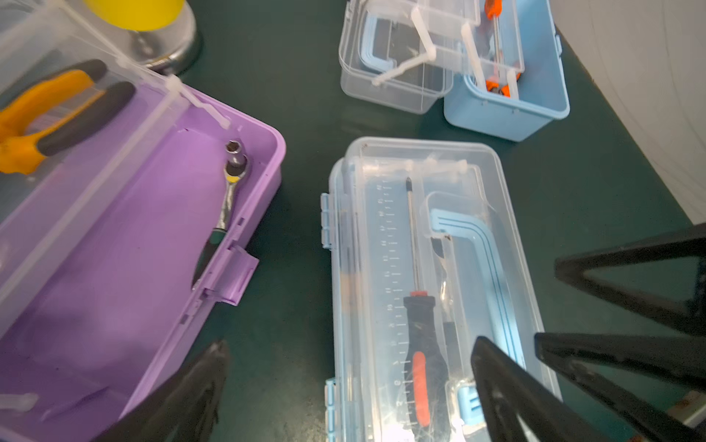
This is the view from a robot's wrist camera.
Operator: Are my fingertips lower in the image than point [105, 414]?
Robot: no
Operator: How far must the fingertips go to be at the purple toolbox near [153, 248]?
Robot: 26.5 centimeters
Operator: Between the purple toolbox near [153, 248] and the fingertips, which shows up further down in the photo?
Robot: the fingertips
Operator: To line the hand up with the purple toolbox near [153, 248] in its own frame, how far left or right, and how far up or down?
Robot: left: 20.8 centimeters, down: 5.7 centimeters
